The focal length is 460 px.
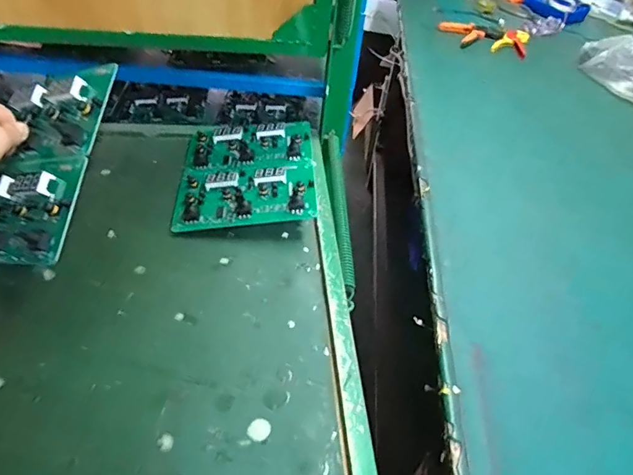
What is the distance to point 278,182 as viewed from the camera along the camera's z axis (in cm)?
56.1

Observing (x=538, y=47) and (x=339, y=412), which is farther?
(x=538, y=47)

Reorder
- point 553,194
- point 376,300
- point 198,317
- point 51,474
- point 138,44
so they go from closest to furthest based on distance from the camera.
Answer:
point 51,474 < point 198,317 < point 138,44 < point 553,194 < point 376,300

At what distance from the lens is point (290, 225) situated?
1.810 feet

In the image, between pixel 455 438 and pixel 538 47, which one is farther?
pixel 538 47

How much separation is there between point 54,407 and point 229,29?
450mm

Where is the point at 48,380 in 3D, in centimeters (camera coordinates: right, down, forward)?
(-22.8, 12.2, 39.8)

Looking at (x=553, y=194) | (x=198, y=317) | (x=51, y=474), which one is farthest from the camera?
(x=553, y=194)

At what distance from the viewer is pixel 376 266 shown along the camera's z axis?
1.353 metres

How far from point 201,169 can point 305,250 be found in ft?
0.596

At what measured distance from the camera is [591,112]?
115.4cm

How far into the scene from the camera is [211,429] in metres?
0.376

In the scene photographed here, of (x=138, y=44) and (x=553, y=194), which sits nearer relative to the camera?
(x=138, y=44)

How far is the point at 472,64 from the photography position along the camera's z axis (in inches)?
46.72

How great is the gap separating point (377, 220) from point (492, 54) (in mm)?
600

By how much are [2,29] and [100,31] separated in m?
0.111

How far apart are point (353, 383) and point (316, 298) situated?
103 mm

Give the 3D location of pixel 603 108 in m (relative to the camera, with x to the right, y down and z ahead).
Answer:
(0.733, -0.329, 1.167)

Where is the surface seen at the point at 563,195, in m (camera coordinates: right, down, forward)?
(0.489, -0.083, 0.904)

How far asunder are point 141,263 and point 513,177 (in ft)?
2.473

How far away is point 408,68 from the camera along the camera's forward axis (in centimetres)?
112.8

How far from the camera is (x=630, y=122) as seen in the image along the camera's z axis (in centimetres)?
112.4

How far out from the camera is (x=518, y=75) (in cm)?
120.0
